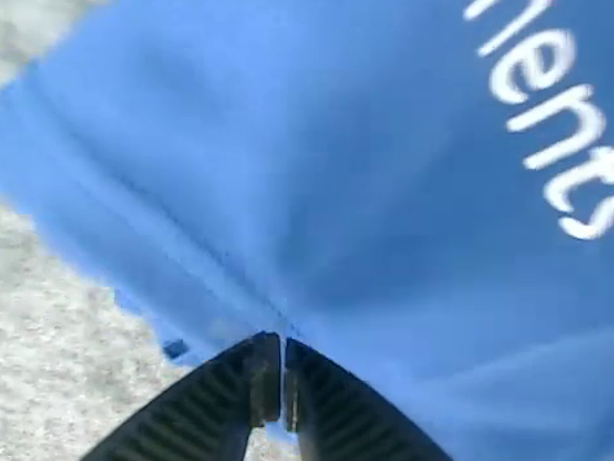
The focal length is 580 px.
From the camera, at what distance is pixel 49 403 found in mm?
177

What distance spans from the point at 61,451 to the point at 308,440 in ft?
0.397

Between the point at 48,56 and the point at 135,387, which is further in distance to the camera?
the point at 135,387

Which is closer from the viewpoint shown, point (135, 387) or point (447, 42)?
point (447, 42)

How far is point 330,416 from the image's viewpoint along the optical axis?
10.5 cm

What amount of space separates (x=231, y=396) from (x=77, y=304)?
0.067 metres

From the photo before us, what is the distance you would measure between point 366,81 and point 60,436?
149 mm

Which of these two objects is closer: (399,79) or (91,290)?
(399,79)

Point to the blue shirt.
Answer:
(321, 179)

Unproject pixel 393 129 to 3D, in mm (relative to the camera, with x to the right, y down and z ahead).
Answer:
(17, -20, 116)

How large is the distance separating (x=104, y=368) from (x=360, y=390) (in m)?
0.089

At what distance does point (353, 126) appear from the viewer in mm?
117

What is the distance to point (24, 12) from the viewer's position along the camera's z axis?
0.116 meters

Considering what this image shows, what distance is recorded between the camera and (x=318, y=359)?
12.3cm

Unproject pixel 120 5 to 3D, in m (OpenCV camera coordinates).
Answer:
(-0.035, -0.042, 0.112)

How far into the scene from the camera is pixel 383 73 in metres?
0.111

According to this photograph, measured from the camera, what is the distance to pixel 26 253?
14.8 cm

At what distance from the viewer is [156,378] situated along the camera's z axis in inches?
6.66
